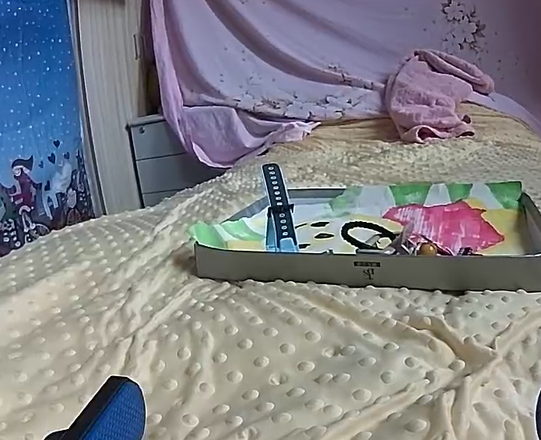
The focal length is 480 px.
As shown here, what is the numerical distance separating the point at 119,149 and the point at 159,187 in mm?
204

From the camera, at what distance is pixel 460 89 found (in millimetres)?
1347

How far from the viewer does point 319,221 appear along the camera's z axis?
0.624m

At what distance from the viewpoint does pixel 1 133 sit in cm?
102.9

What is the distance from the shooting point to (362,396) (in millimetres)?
266

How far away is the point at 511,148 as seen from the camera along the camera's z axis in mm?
1014

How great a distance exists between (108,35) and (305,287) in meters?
1.502

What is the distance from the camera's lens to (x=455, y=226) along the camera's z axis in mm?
546

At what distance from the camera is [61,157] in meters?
1.239

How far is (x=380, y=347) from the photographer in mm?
309

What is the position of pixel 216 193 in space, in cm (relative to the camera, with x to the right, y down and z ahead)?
(-9.0, -4.4, 78.7)

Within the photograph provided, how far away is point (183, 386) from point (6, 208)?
936 millimetres

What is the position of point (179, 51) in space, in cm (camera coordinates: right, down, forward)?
(-35.2, -62.7, 169.9)

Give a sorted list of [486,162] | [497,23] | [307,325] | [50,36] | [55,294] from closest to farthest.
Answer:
1. [307,325]
2. [55,294]
3. [486,162]
4. [50,36]
5. [497,23]

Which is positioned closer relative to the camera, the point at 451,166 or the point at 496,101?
the point at 451,166

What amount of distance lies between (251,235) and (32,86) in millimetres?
911

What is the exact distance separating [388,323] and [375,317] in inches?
0.55

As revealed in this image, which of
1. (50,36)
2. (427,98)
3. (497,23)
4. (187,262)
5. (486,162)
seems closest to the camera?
(187,262)

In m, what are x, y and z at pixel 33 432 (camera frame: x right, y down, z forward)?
(-0.157, 0.132, 0.260)

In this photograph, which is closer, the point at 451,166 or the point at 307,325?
the point at 307,325

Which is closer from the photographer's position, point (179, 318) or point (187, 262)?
point (179, 318)

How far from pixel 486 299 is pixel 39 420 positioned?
0.346 metres

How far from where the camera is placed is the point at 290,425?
251 mm
